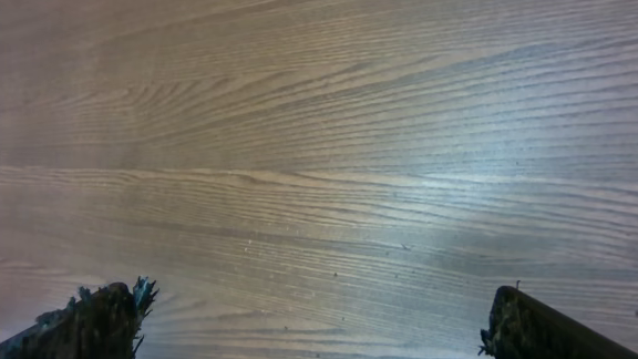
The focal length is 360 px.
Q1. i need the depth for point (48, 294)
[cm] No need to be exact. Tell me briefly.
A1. About 58 centimeters from the camera.

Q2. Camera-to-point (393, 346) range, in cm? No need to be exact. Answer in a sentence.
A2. Its depth is about 36 centimeters.

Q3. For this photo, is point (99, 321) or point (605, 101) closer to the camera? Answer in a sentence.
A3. Point (99, 321) is closer to the camera.

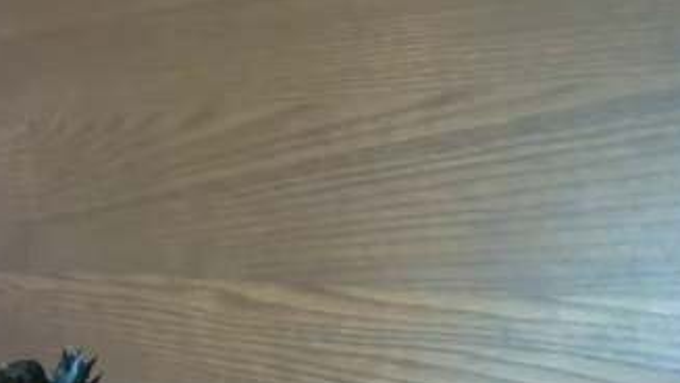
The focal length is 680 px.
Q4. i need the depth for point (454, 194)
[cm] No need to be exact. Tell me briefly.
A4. About 39 centimeters from the camera.

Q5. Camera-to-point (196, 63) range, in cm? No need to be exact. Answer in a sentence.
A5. Its depth is about 51 centimeters.

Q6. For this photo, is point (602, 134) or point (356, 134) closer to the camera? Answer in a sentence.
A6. Point (602, 134) is closer to the camera.

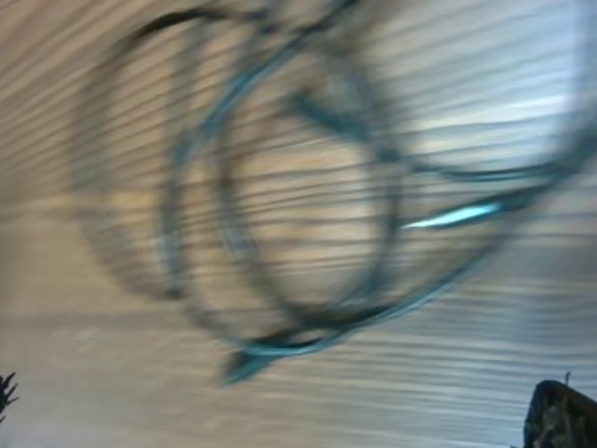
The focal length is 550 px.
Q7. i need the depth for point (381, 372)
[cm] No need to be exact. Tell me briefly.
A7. About 25 centimeters from the camera.

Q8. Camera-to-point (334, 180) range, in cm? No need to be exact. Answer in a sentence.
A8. Its depth is about 24 centimeters.

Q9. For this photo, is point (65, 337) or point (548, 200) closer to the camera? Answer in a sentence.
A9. Point (548, 200) is closer to the camera.

